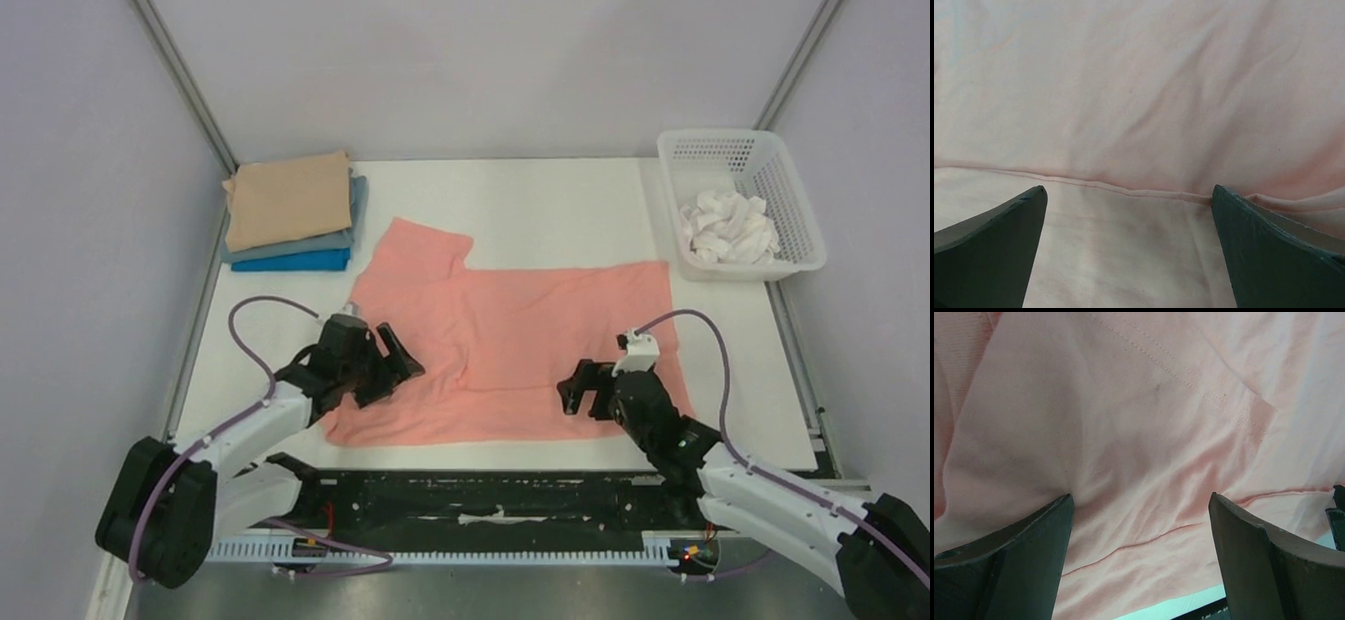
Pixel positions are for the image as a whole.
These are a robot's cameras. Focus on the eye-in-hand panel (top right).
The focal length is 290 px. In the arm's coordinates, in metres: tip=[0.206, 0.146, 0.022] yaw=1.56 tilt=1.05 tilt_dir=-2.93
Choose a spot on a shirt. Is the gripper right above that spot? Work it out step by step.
Shirt: pixel (1131, 99)
Where the gripper would land: (1139, 193)
Error right in the picture ≈ -0.005 m
Error up in the picture ≈ 0.056 m
Picture right, in the arm's axes = (cos(yaw), sin(yaw)) = (cos(1.56), sin(1.56)) = (0.011, 1.000)
Picture up, in the arm's axes = (-sin(yaw), cos(yaw)) = (-1.000, 0.011)
Move = error right · picture right + error up · picture up = -0.005 · (0.011, 1.000) + 0.056 · (-1.000, 0.011) = (-0.056, -0.004) m
New position = tip + move = (0.206, 0.146) + (-0.056, -0.004) = (0.150, 0.142) m
Length of the move = √((-0.056)² + (-0.004)²) = 0.056 m
Lined up (within 0.02 m)? 0.056 ≥ 0.02, so no
